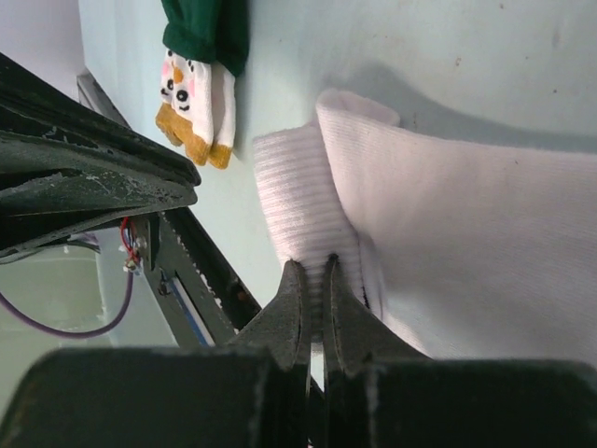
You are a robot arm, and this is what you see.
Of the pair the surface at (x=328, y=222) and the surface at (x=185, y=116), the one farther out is the surface at (x=185, y=116).
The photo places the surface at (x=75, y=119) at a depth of 5 inches.
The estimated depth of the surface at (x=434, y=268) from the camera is 5 inches.
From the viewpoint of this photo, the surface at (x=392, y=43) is 5 inches away.
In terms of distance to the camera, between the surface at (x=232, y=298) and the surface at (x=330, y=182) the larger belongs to the surface at (x=232, y=298).
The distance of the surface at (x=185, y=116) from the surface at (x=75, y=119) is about 5 inches.
